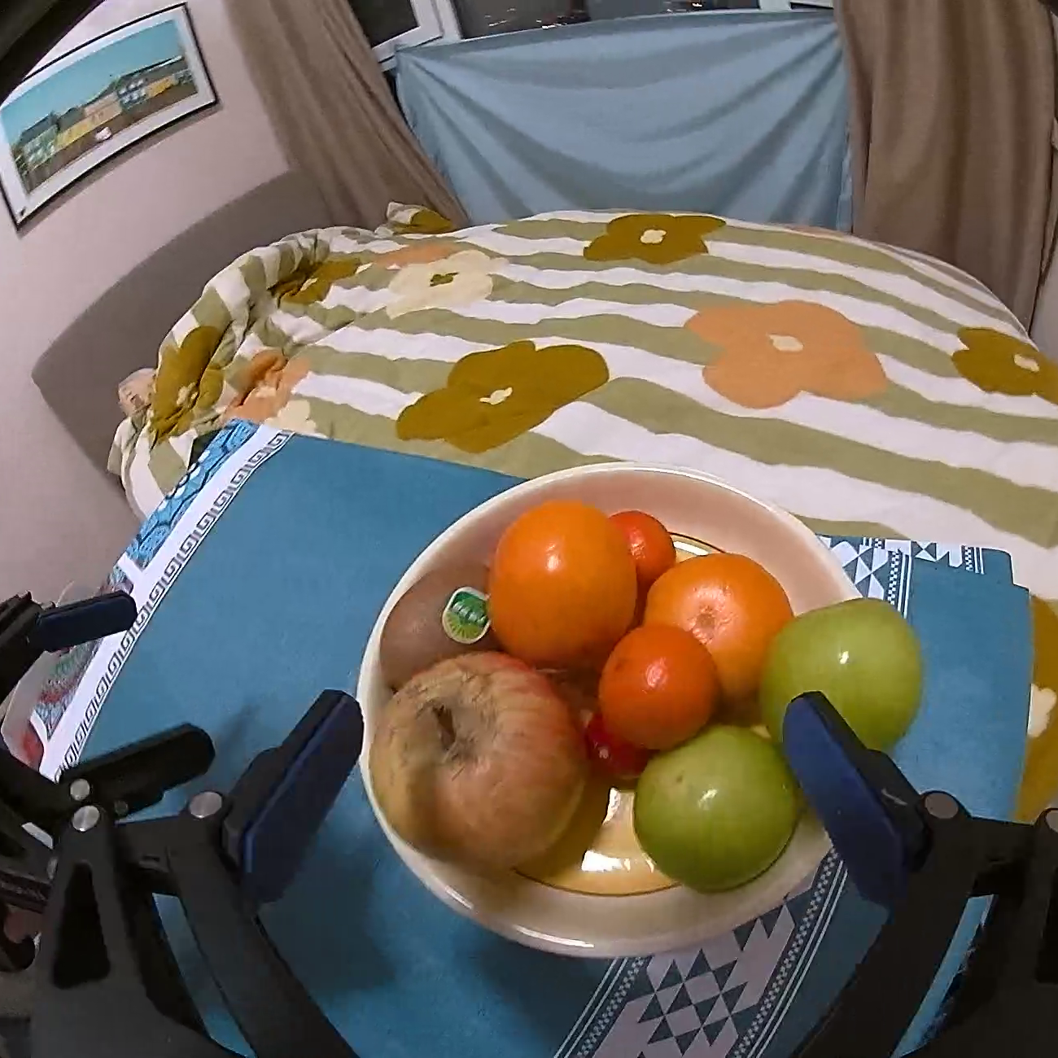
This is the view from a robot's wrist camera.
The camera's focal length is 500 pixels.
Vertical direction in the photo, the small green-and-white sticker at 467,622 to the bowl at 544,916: down.
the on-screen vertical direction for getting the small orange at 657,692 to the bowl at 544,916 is down
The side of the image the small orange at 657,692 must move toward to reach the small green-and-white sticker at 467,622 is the left.
